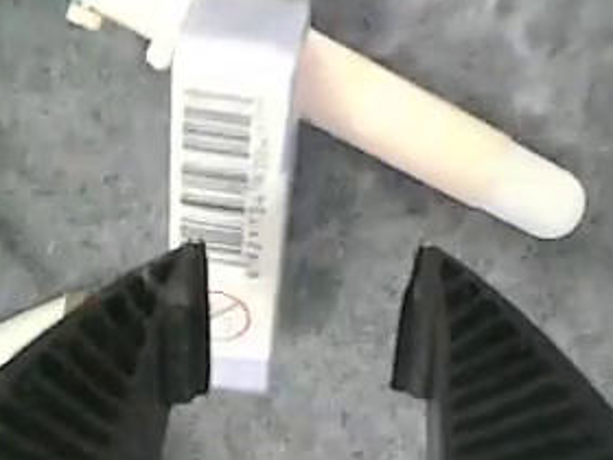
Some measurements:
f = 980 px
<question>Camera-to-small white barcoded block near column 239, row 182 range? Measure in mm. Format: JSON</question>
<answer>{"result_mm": 136}</answer>
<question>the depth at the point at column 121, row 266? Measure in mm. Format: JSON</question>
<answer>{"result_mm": 160}</answer>
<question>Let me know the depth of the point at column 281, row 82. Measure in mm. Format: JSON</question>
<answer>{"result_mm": 126}</answer>
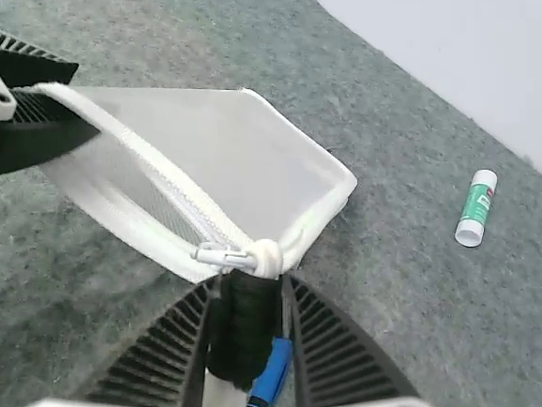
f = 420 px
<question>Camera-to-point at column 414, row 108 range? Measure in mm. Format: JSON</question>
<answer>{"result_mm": 557}</answer>
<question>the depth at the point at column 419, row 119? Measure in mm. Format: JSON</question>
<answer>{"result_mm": 549}</answer>
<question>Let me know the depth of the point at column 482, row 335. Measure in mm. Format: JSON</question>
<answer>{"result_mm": 375}</answer>
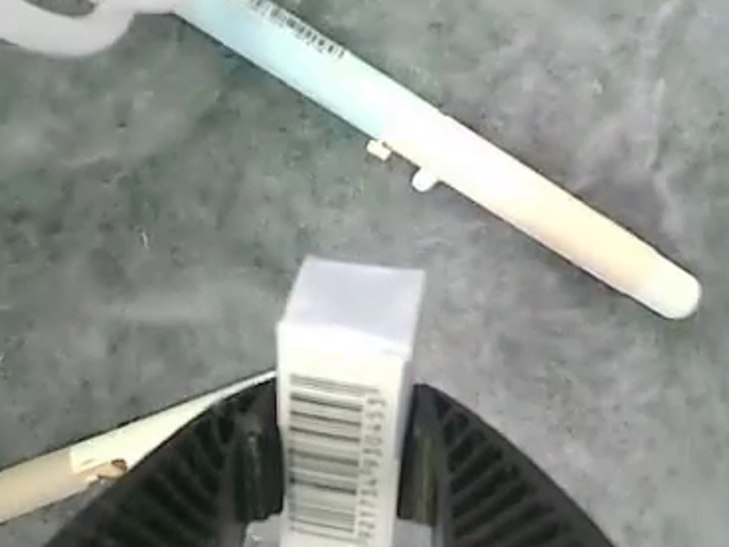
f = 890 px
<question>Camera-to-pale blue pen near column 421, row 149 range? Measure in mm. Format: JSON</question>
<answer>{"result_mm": 190}</answer>
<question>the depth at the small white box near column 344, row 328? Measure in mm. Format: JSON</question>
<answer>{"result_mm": 117}</answer>
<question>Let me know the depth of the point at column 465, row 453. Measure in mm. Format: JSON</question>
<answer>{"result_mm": 120}</answer>
